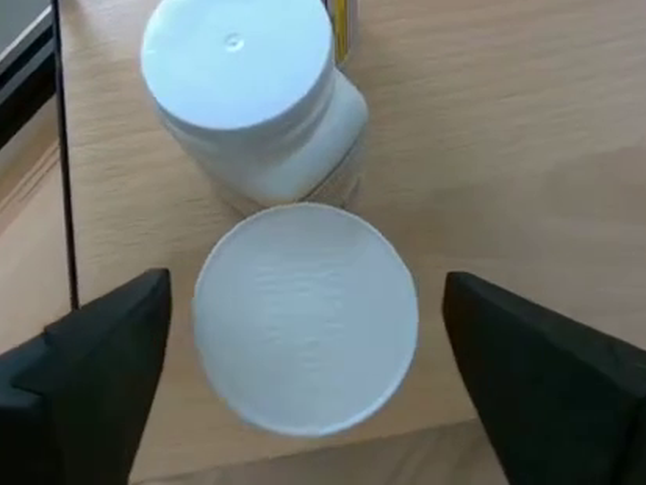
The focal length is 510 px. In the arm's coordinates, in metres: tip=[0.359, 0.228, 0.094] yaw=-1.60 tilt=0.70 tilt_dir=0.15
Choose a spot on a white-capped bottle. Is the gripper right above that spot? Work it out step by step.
White-capped bottle: pixel (304, 315)
Where the gripper would land: (319, 296)
Offset right in the picture ~ -0.003 m
Offset up in the picture ~ -0.006 m
Picture right, in the arm's axes = (cos(yaw), sin(yaw)) = (cos(-1.60), sin(-1.60)) = (-0.029, -1.000)
Picture up, in the arm's axes = (-sin(yaw), cos(yaw)) = (1.000, -0.029)
Move = offset right * picture right + offset up * picture up = -0.003 * (-0.029, -1.000) + (-0.006) * (1.000, -0.029) = (-0.006, 0.003) m
Goal = tip + move = (0.359, 0.228) + (-0.006, 0.003) = (0.353, 0.231) m
Length of the move = sqrt((-0.006)**2 + 0.003**2) = 0.007 m
Lined up (within 0.02 m)? 0.007 < 0.02, so yes
